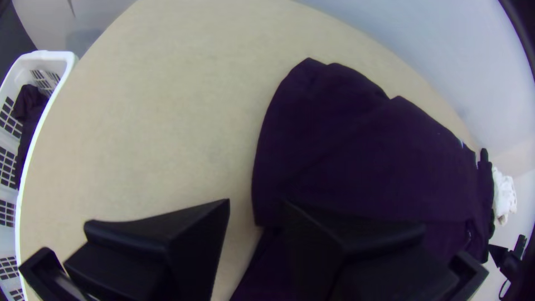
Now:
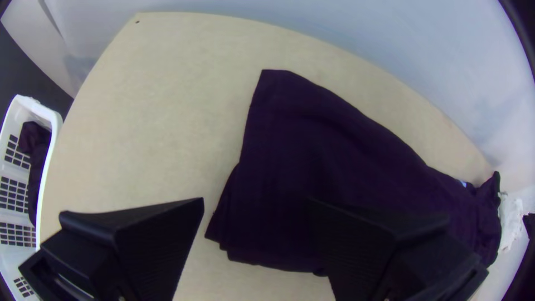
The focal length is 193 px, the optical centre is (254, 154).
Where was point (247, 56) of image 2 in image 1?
[269, 12]
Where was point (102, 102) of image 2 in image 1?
[134, 33]
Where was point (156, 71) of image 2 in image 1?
[191, 14]
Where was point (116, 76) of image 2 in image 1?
[149, 17]
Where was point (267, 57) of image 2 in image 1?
[285, 16]
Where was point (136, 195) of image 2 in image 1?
[167, 97]
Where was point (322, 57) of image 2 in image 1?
[326, 22]
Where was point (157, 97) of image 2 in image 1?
[193, 29]
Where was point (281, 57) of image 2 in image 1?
[296, 17]
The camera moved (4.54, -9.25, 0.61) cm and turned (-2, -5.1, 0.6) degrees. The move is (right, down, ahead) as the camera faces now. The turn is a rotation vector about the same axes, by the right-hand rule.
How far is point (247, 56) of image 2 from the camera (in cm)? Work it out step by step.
In image 1: (269, 12)
Lens distortion: too large to triangulate
Depth ≈ 19.8 cm
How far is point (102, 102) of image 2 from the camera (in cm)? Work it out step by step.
In image 1: (134, 33)
Lens distortion: too large to triangulate
Depth ≈ 17.1 cm
